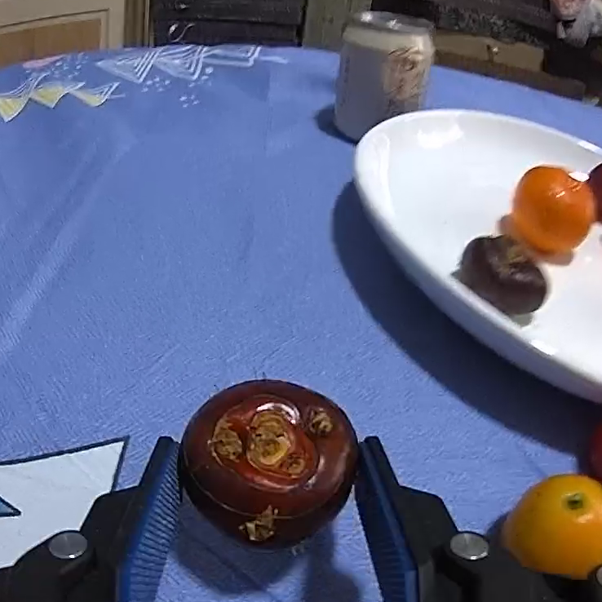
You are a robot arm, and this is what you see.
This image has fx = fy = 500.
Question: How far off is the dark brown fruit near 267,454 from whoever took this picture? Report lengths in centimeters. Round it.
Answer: around 11 centimeters

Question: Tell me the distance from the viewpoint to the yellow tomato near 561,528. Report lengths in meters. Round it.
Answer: around 0.11 meters

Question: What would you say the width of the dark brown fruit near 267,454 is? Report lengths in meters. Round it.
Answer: around 0.04 meters

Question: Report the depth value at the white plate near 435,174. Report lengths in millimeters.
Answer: around 277 millimeters

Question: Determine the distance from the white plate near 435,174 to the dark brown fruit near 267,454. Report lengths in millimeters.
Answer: around 229 millimeters

